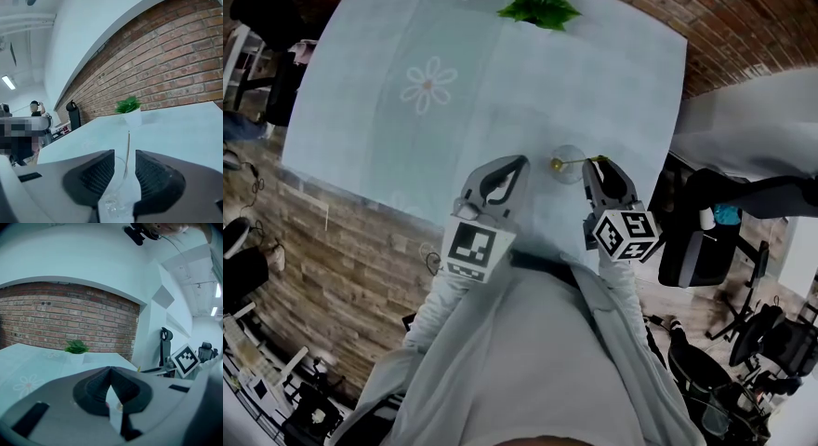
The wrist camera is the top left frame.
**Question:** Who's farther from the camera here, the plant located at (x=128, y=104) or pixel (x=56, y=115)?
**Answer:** pixel (x=56, y=115)

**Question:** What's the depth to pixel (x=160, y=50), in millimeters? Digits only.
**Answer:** 399

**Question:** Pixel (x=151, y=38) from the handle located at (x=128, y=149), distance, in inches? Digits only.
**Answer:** 25.3

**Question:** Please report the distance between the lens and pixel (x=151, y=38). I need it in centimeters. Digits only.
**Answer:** 39.9

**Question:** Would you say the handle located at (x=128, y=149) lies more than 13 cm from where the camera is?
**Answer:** yes

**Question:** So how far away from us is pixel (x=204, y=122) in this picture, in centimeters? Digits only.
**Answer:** 20.9

